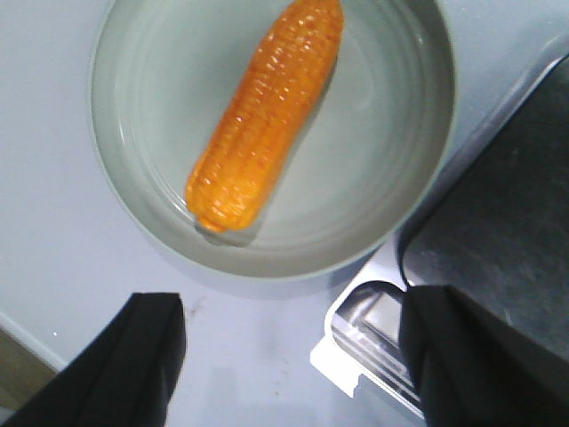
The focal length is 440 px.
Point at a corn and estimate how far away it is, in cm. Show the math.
Location: (234, 177)
Edges: (234, 94), (299, 128)
Apparent size = sqrt((299 - 234)^2 + (128 - 94)^2) = 73 px
Physical size: about 3.7 cm
Distance = focal length * physical size / apparent size = 440 * 3.7 / 73 = 22.3 cm
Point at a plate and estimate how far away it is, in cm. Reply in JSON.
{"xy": [171, 58], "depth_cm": 25.5}
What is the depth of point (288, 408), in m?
0.279
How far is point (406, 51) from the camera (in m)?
0.232
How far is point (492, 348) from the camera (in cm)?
8.3
